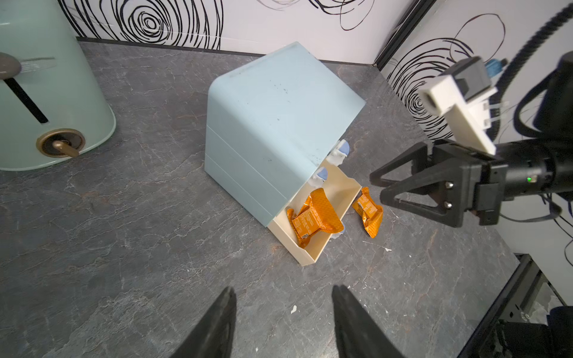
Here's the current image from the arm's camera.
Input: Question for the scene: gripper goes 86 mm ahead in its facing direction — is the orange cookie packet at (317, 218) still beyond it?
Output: Yes.
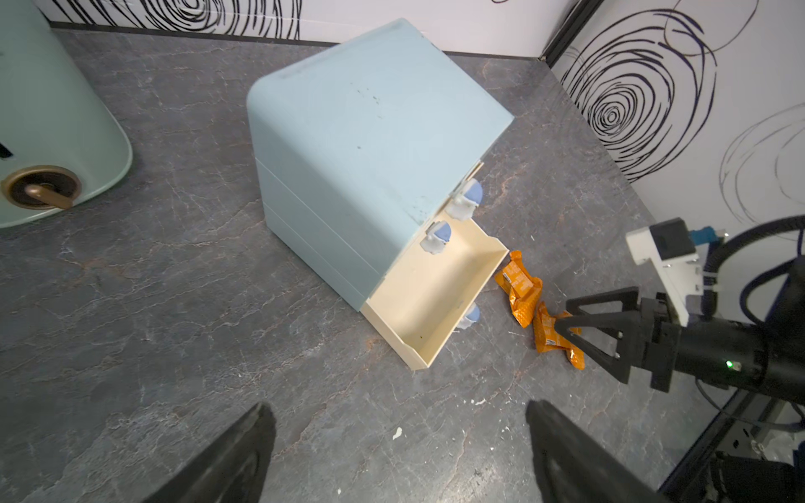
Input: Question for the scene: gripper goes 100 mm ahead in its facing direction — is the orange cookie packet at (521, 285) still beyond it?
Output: Yes.
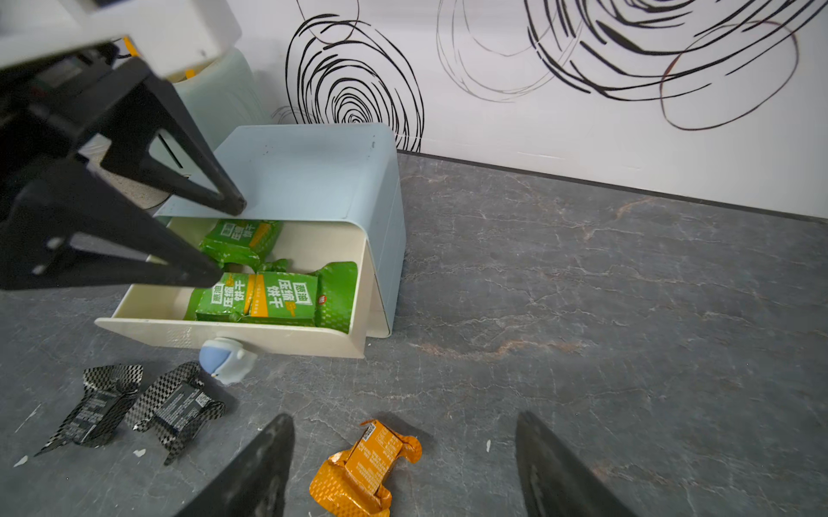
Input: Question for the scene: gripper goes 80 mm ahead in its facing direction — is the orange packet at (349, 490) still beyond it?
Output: No.
